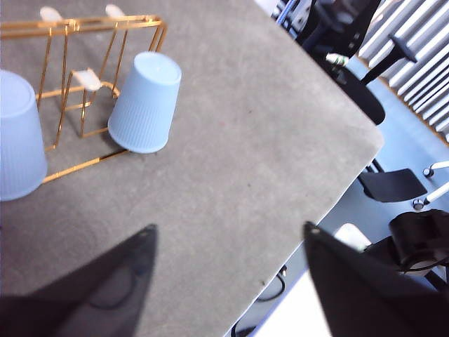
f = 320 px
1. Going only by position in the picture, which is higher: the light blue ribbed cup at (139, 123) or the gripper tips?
The light blue ribbed cup at (139, 123) is higher in the picture.
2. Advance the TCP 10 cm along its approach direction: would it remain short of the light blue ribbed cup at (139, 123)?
yes
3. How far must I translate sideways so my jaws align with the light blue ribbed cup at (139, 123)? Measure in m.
0.113 m to the left, approximately.
